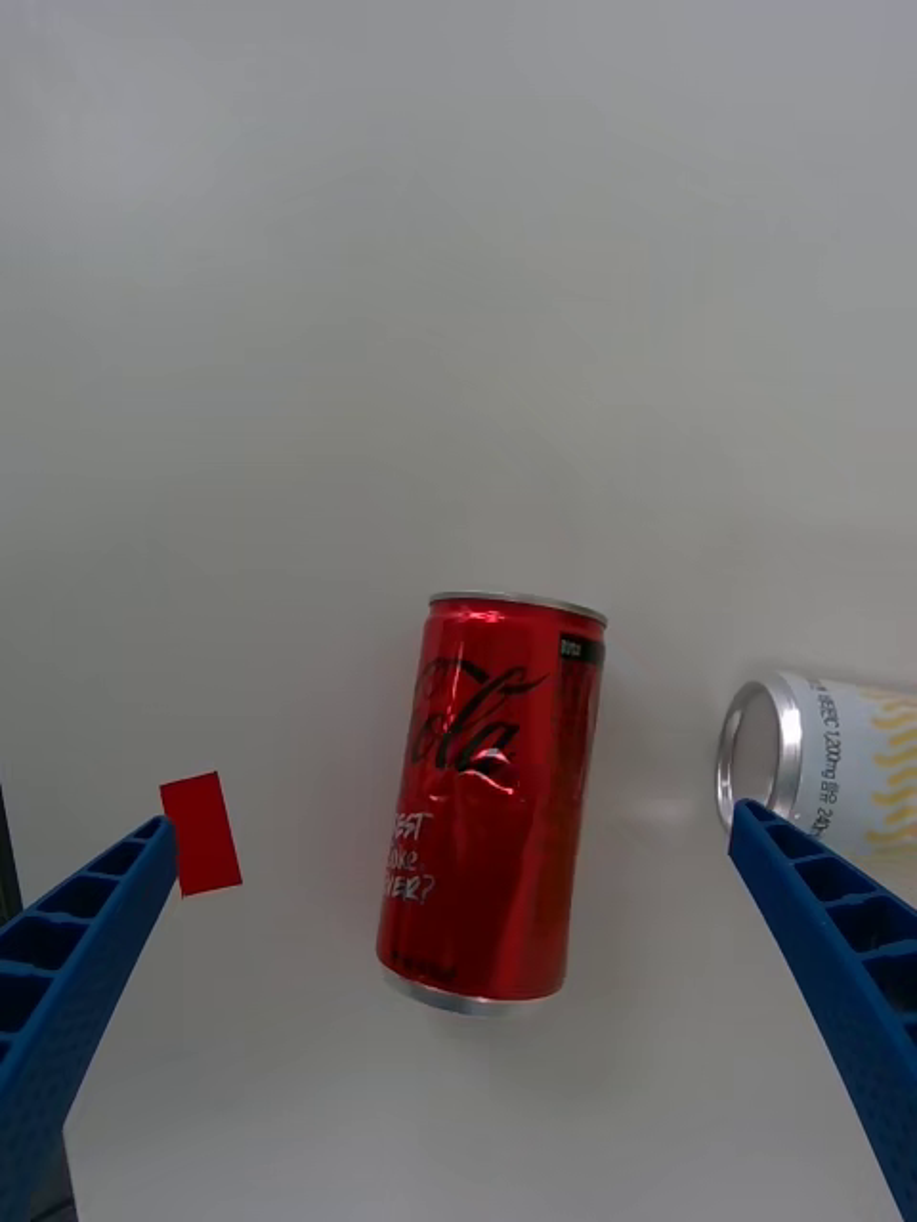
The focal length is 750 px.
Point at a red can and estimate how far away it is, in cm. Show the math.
Position in the image: (491, 797)
Endpoints: (466, 1002), (514, 600)
Size in the image = √((514 − 466)² + (1002 − 600)²) = 405 px
Actual size ≈ 10.0 cm
Distance from the camera = focal length × actual size ÷ size in the image = 750 × 10.0 ÷ 405 = 18.5 cm
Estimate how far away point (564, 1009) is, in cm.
23.1
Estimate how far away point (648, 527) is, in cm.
25.2
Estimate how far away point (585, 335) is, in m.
0.261
